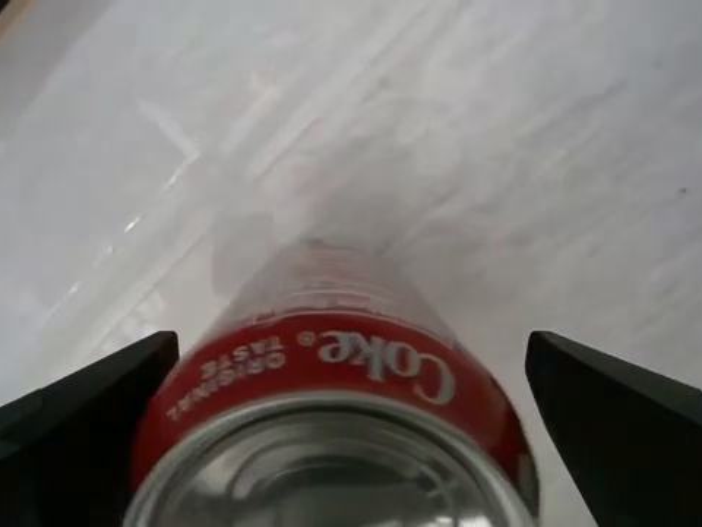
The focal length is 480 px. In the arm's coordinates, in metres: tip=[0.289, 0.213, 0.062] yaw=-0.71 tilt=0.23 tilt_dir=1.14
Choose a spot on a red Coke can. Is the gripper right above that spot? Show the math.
Red Coke can: at (329, 365)
Where the gripper would land: (347, 350)
Error right in the picture ≈ -0.003 m
Error up in the picture ≈ 0.012 m (as if seen from straight overhead; perspective puts the point's pixel below the landing spot)
Picture right, in the arm's axes = (cos(yaw), sin(yaw)) = (cos(-0.71), sin(-0.71)) = (0.758, -0.652)
Picture up, in the arm's axes = (-sin(yaw), cos(yaw)) = (0.652, 0.758)
Move = error right × picture right + error up × picture up = -0.003 × (0.758, -0.652) + 0.012 × (0.652, 0.758) = (0.006, 0.011) m
Goal = tip + move = (0.289, 0.213) + (0.006, 0.011) = (0.295, 0.224) m
Distance to move = √(0.006² + 0.011²) = 0.013 m
Lined up (within 0.02 m)? 0.013 < 0.02, so yes
